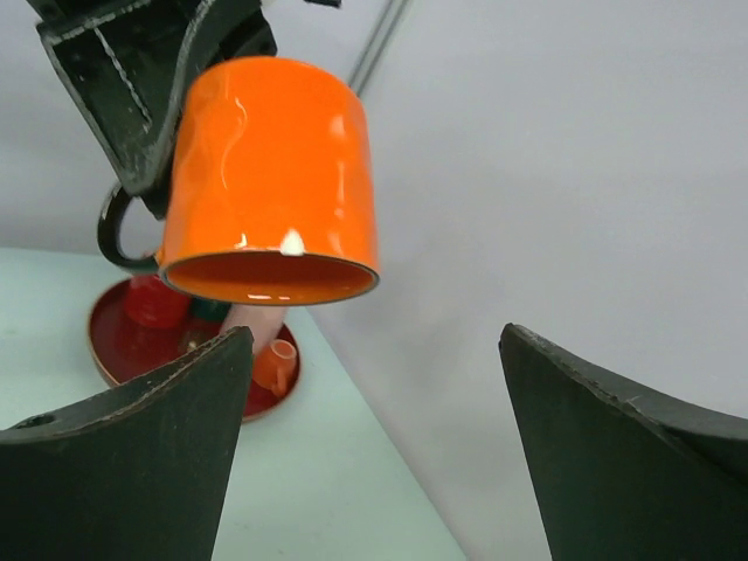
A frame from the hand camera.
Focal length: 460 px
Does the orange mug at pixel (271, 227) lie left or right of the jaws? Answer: left
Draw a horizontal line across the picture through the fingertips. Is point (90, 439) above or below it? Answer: below
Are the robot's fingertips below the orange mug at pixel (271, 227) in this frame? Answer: yes
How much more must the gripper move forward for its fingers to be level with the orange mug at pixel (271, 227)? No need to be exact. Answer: 0.04 m
